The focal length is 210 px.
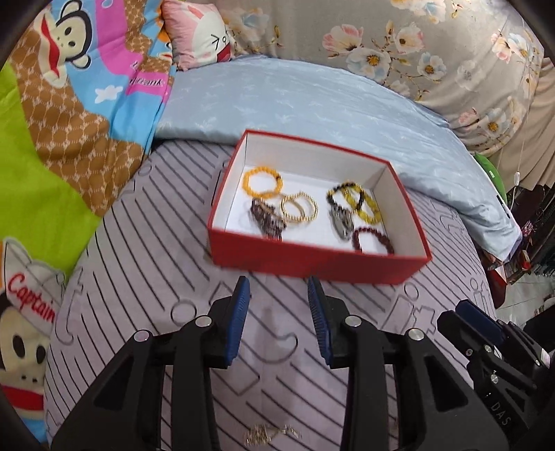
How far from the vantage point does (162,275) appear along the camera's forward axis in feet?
0.64

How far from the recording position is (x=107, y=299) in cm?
16.1

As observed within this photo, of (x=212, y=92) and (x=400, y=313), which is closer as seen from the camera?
(x=400, y=313)

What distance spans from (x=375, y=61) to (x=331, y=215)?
39.35 inches

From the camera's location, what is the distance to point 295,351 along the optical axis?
0.568ft

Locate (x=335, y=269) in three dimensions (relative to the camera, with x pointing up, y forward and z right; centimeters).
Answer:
(-4.3, 19.9, 5.6)

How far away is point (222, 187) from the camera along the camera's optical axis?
20.1 cm

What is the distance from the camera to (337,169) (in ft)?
1.04

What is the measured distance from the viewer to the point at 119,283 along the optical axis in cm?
17.5

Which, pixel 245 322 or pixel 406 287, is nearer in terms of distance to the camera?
pixel 245 322

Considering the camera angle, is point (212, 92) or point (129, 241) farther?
point (212, 92)

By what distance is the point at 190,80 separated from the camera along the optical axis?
49.3cm

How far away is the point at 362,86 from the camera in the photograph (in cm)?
76.0

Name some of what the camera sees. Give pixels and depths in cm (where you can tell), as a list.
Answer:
- red box (312, 258): 18.5 cm
- cartoon monkey blanket (69, 139)
- thin gold chain (267, 435)
- dark red bracelet (373, 239)
- gold bead bracelet (299, 208)
- watch (342, 220): 27.4 cm

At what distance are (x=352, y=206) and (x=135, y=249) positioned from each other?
298 millimetres

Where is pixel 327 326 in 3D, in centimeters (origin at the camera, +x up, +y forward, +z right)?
(-4.0, 7.6, 2.0)

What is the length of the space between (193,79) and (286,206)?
53.1cm
